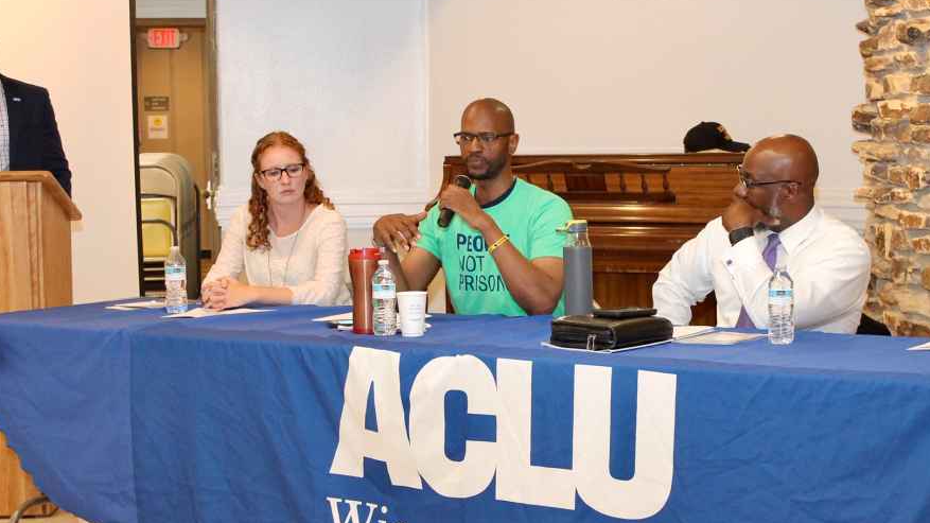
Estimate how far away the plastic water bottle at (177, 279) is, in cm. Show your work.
Edge pixels: (175, 244), (176, 314)
Actual size ≈ 19.6 cm
Size in the image = √((176 − 175)² + (314 − 244)²) = 70 px
Focal length ≈ 1300 px
Distance from the camera = focal length × actual size ÷ size in the image = 1300 × 19.6 ÷ 70 = 364.0 cm
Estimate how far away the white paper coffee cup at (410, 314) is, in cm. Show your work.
Edge pixels: (412, 290), (412, 337)
Actual size ≈ 11.1 cm
Size in the image = 337 − 290 = 47 px
Distance from the camera = focal length × actual size ÷ size in the image = 1300 × 11.1 ÷ 47 = 307.0 cm
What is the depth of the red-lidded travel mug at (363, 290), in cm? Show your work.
Edge pixels: (364, 247), (364, 334)
Actual size ≈ 21.3 cm
Size in the image = 334 − 247 = 87 px
Distance from the camera = focal length × actual size ÷ size in the image = 1300 × 21.3 ÷ 87 = 318.3 cm
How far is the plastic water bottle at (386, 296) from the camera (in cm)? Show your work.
Edge pixels: (384, 257), (385, 336)
Actual size ≈ 18.8 cm
Size in the image = √((385 − 384)² + (336 − 257)²) = 79 px
Distance from the camera = focal length × actual size ÷ size in the image = 1300 × 18.8 ÷ 79 = 309.4 cm
